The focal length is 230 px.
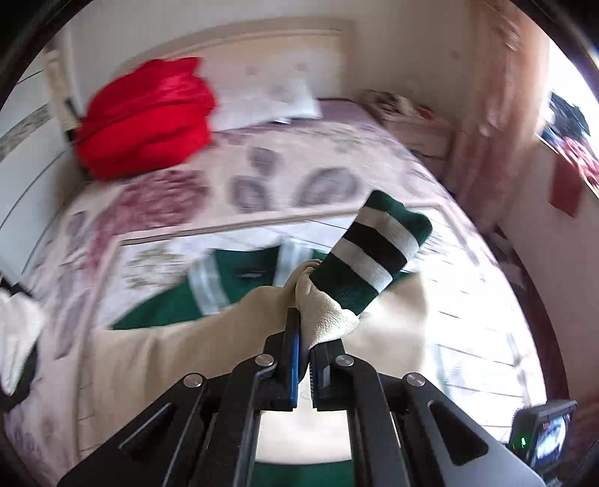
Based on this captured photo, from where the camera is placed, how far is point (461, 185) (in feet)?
3.490

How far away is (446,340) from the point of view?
0.266 m

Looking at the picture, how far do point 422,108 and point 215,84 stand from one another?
3.951 feet

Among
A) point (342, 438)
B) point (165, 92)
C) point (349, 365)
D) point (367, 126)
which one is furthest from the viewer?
point (367, 126)

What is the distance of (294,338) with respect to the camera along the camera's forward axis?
95mm

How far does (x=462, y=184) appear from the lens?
1046 mm

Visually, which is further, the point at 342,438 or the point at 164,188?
the point at 164,188

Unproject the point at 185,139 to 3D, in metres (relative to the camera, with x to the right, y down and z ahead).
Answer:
(-0.385, -0.382, 0.632)

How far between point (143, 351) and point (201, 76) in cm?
127.6

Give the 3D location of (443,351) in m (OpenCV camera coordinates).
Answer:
(0.201, 0.138, 0.256)

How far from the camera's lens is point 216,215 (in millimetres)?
473

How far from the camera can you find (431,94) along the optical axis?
1.069m

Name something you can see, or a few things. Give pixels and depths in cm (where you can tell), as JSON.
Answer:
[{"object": "cream sleeve", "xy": [321, 311]}, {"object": "white pillow", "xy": [270, 97], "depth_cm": 86.9}, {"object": "green jacket", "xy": [157, 306], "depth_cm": 30.7}, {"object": "floral bed", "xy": [261, 172], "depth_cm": 57.8}, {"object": "nightstand", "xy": [416, 120], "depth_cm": 92.2}]

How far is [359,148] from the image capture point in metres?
0.661

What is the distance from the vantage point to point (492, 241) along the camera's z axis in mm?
895

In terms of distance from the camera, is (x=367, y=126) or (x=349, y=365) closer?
(x=349, y=365)

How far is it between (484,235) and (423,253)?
0.961 metres

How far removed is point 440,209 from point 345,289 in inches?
18.23
